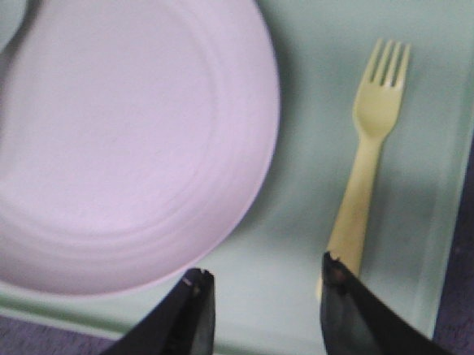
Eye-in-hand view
Tell me the sideways distance I'd have to cover to line up with the plate at [140, 105]. (in cm) Return JSON. Count left as positive. -> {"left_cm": 7.4}
Tell me the sideways distance I'd have to cover to line up with the fork. (in cm) Return JSON. Count left as positive. -> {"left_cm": -6.9}
Give the depth of the tray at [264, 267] relative to the camera. (in cm) Return JSON. -> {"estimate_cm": 24.1}
Report the depth value at the fork. (in cm) Return JSON. -> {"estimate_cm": 23.4}
Determine, in the wrist camera frame, whether the TCP must shift up or down to point straight at the fork. Return JSON. -> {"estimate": "up"}
